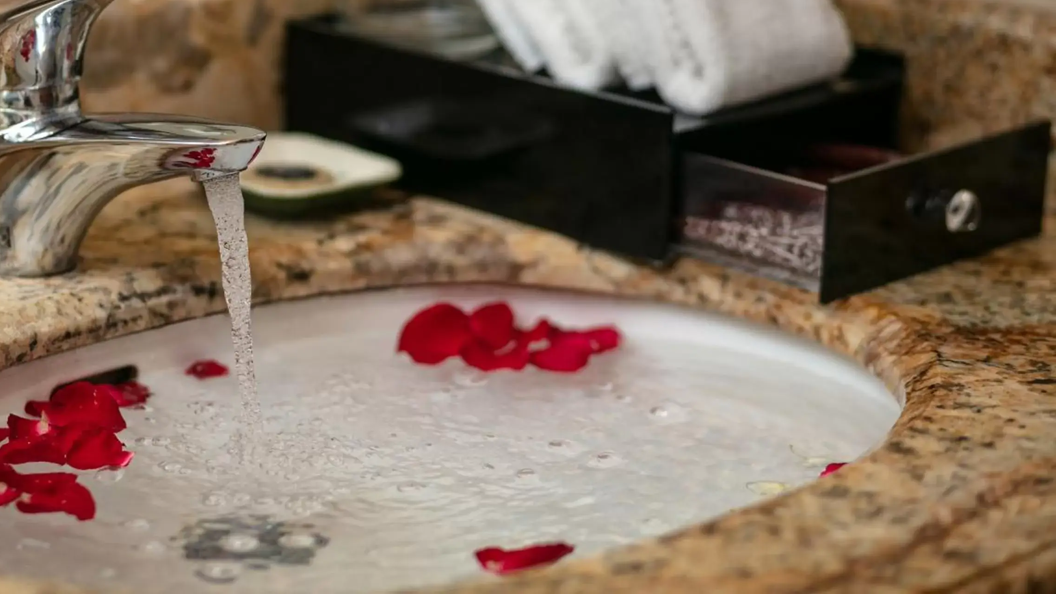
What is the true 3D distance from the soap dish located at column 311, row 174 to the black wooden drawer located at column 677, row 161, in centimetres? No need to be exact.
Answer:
about 20 centimetres
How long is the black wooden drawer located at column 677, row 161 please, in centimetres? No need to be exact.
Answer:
about 39 centimetres
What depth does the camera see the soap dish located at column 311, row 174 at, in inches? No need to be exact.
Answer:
about 59 inches
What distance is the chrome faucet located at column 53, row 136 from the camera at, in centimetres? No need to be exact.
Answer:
about 134 centimetres
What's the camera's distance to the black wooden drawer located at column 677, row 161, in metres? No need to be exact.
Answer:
about 1.41 metres
